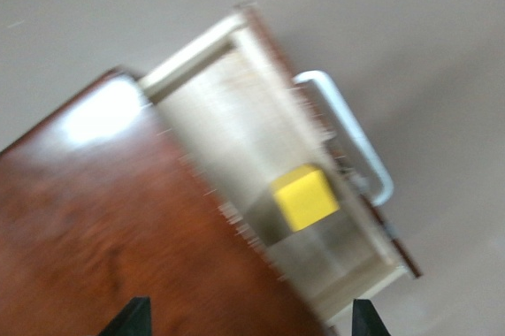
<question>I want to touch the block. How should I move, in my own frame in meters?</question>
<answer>Right 0.042 m, up 0.019 m, forward 0.224 m</answer>
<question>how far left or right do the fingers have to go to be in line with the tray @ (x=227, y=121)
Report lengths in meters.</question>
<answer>Left 0.056 m</answer>
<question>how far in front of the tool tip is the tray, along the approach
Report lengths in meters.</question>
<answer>0.333 m</answer>
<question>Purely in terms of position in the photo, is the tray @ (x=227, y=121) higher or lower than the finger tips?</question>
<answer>Higher</answer>
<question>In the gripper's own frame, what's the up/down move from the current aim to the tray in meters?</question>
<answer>Up 0.112 m</answer>
